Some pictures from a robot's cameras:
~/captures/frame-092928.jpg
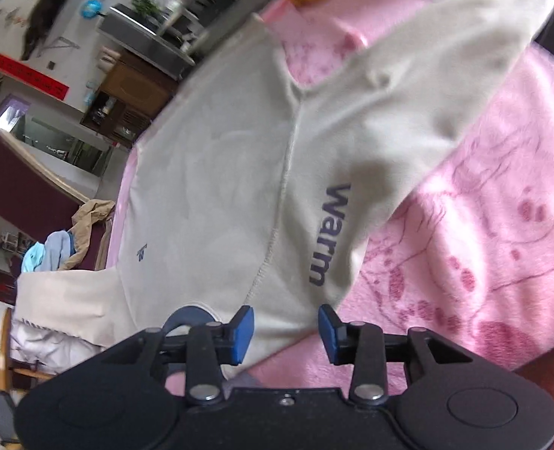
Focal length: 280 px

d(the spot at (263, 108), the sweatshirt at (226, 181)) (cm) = 10
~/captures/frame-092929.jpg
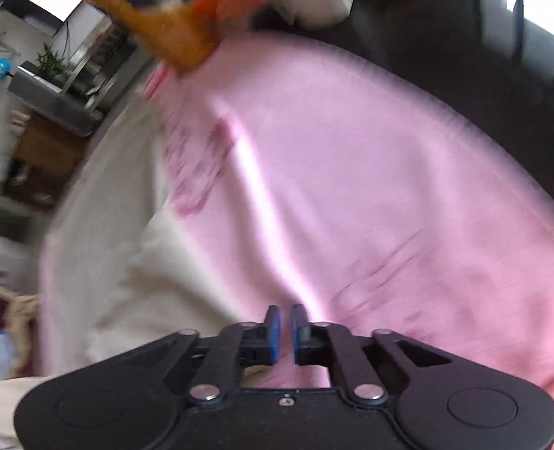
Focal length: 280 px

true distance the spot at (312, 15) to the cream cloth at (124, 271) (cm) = 37
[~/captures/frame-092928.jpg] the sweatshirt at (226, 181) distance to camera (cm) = 29
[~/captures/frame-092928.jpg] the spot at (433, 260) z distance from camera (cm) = 13
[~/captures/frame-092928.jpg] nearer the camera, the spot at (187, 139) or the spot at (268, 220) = spot at (268, 220)
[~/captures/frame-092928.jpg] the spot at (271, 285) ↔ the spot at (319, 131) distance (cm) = 13
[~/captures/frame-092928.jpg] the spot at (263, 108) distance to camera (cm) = 30
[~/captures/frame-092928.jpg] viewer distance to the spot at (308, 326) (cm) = 17
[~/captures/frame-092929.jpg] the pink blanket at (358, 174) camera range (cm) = 19
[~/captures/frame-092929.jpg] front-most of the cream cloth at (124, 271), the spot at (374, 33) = spot at (374, 33)
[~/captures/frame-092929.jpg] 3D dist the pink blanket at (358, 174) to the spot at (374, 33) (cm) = 18
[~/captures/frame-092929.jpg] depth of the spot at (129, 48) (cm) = 156
